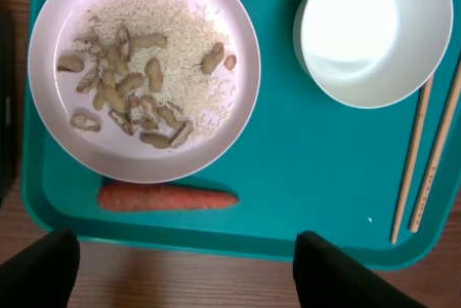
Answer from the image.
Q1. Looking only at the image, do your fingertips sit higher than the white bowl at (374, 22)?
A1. No.

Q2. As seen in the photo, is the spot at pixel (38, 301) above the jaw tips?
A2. No.

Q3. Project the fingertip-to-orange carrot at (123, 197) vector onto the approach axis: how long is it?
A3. About 16.0 centimetres.

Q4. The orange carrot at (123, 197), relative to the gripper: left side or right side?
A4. Left.

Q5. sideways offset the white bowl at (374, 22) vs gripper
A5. Right by 16.3 centimetres.

